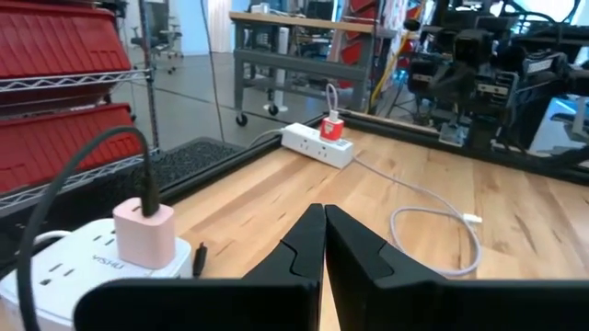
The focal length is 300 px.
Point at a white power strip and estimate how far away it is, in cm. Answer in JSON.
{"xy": [301, 138], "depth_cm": 56.3}
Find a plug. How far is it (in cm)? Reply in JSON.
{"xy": [144, 233], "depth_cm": 21.2}
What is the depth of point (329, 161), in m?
0.544
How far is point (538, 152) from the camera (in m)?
0.646
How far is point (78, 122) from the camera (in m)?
1.089
